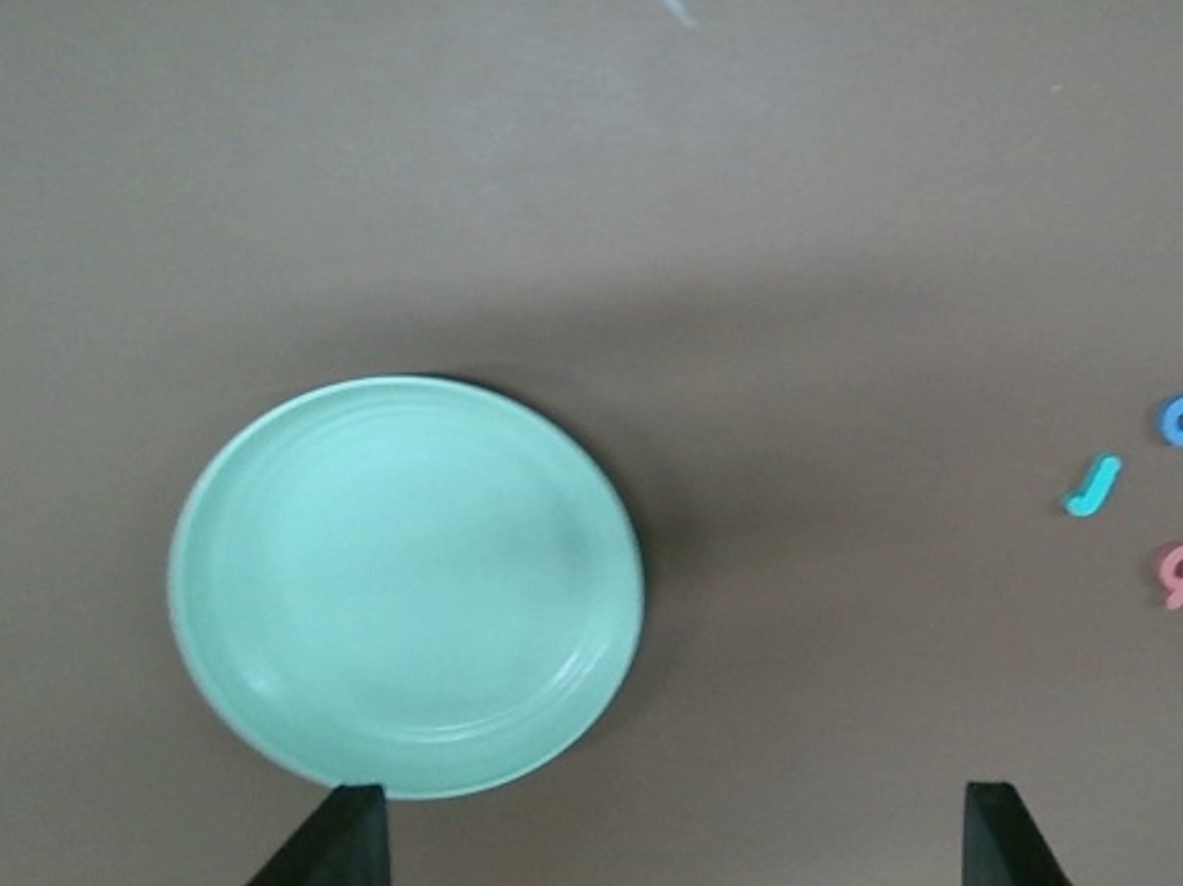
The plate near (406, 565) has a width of 200 millimeters.
